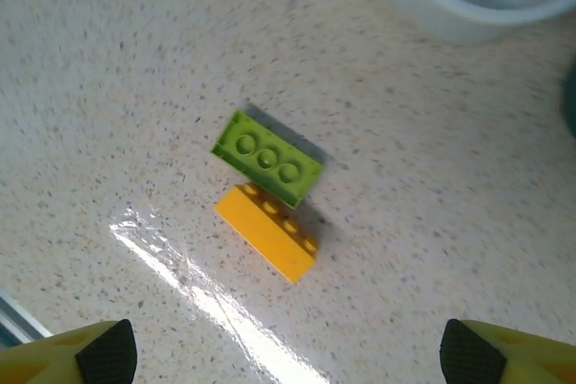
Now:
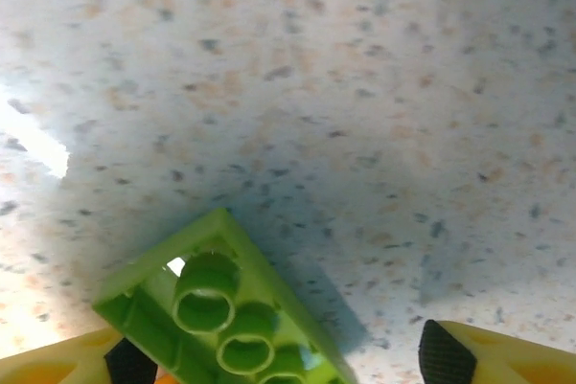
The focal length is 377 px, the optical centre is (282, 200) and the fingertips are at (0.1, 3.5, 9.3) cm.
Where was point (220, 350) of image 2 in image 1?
[256, 159]
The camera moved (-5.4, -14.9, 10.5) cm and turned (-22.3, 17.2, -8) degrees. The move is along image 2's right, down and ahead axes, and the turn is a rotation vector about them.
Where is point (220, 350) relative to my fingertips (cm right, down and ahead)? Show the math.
Match in image 1: (256, 159)
Lens distortion: small
Corrected for the turn = (256, 159) rotated by (22.3, -17.2, 8) degrees = (142, -28)
Disparity in y = -28 - 350 = -378 px
Pixels from centre = -28 - 200 = -228 px
Depth = (focal length * move down - pixels from centre * move ahead) / disparity = (377 * (-14.9) - (-228) * 10.5) / (-378) = (-5617.3 - (-2394)) / (-378) = -3223.3 / (-378) = 8.5 cm
Right of the camera = (x - centre x) * depth / focal length = (220 - 282) * 8.5 / 377 = -1.4 cm
Down from the camera = (y - centre y) * depth / focal length = (350 - 200) * 8.5 / 377 = 3.4 cm
Offset = (right, down, depth) - fingertips = (-1.4, 3.4, 8.5) - (0.1, 3.5, 9.3) = (-1.5, -0.1, -0.8) cm
Between the fingers? yes
